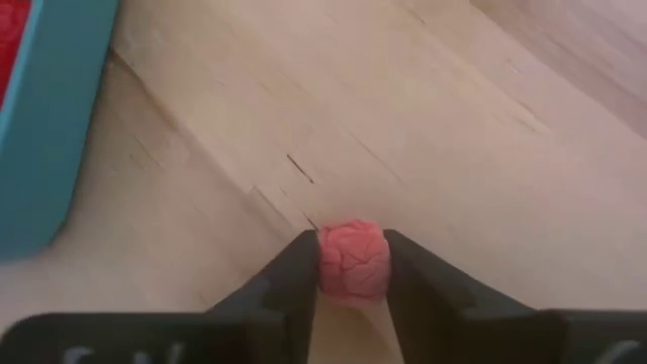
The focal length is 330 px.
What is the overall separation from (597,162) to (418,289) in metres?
0.086

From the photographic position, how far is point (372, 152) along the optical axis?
11.8cm

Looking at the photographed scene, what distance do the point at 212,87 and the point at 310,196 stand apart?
0.059 meters

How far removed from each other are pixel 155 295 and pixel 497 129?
0.136m

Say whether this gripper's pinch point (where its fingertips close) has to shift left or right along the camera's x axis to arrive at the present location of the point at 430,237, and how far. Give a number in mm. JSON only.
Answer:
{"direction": "right", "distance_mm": 26}

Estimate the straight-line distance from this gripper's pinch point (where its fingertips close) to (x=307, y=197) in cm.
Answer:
2.2

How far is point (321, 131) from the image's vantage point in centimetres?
12.1

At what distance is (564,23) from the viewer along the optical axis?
0.392 feet

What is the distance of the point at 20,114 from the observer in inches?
3.79

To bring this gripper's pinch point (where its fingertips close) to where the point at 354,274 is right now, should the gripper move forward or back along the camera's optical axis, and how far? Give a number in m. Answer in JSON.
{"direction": "back", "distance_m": 0.020}

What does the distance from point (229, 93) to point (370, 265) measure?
8.5cm

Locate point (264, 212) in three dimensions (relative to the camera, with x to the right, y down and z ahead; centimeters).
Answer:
(-2.1, 1.0, 11.8)

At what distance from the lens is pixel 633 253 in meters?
0.103

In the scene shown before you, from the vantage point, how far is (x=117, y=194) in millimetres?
125

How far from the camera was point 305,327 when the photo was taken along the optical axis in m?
0.078

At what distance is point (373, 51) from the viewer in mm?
125

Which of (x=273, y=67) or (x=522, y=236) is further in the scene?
(x=273, y=67)

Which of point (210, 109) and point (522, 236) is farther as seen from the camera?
point (210, 109)

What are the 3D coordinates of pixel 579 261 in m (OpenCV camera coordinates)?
(0.083, 0.025, 0.105)

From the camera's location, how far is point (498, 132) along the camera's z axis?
0.115 m

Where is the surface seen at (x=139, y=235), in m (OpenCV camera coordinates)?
(-0.068, 0.019, 0.121)

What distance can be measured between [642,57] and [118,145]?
0.196 meters

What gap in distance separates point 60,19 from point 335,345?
0.455ft

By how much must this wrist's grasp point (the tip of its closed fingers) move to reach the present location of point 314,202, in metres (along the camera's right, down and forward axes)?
(-0.013, -0.012, 0.008)
